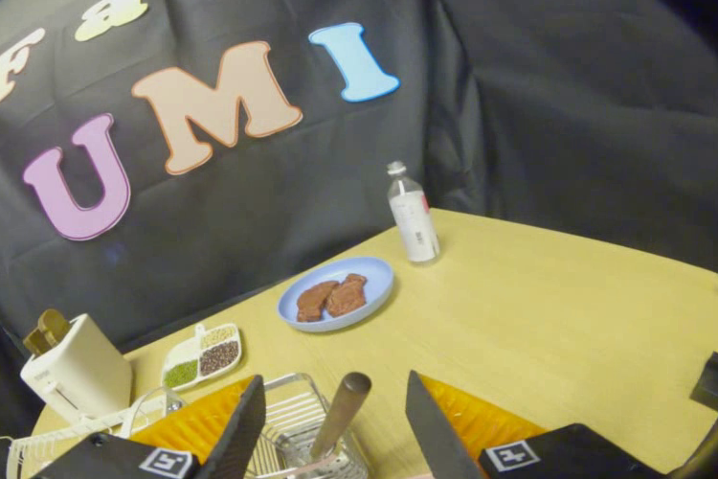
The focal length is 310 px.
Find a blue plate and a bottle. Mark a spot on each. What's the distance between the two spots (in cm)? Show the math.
Blue plate: at (370, 266), depth: about 57.5 cm
Bottle: at (409, 202), depth: about 49.7 cm
Gap across the image: about 13.4 cm
Depth gap = 57.5 - 49.7 = 7.8 cm
Straight-line distance = sqrt(gap across the image^2 + depth gap^2) = sqrt(13.4^2 + 7.8^2) = 15.5 cm
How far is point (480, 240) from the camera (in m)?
0.567
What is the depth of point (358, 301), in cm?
48.0
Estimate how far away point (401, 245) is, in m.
0.686
